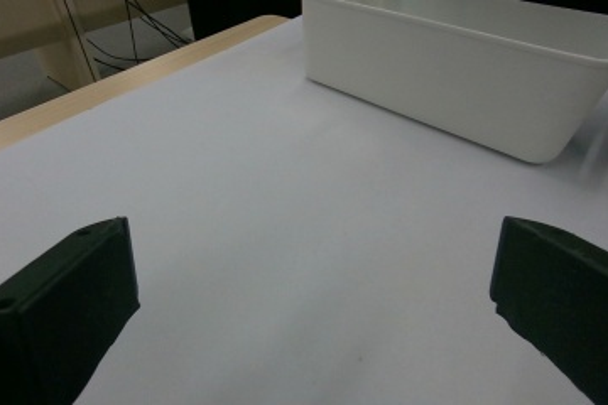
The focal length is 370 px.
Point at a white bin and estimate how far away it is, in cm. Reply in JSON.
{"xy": [495, 70], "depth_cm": 28.2}
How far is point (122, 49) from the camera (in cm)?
199.5
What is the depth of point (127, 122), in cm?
36.9
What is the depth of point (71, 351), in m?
0.065
